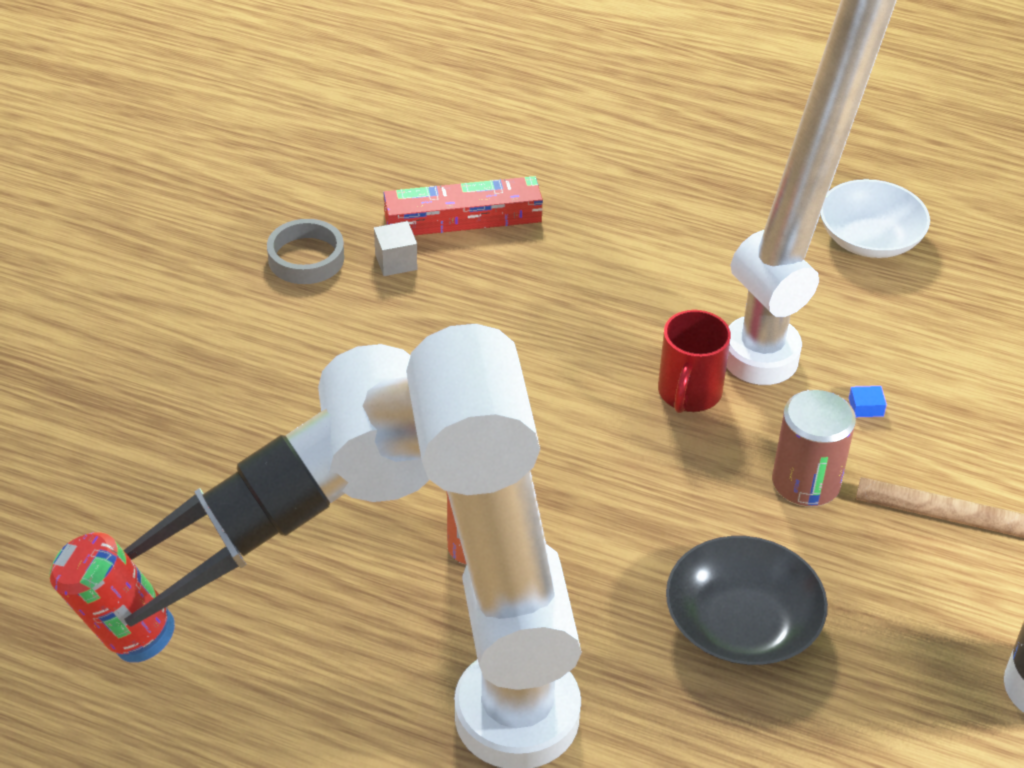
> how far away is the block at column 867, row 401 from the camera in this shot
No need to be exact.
2.0 meters.
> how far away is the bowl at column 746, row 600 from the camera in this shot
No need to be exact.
1.8 meters.
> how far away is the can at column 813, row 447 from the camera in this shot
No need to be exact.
1.8 meters.
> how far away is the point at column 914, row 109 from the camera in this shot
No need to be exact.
2.4 meters.
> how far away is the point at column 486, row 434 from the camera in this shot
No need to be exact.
1.3 meters.
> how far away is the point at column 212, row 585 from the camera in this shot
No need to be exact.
1.8 meters.
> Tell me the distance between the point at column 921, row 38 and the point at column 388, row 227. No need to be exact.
0.9 meters.
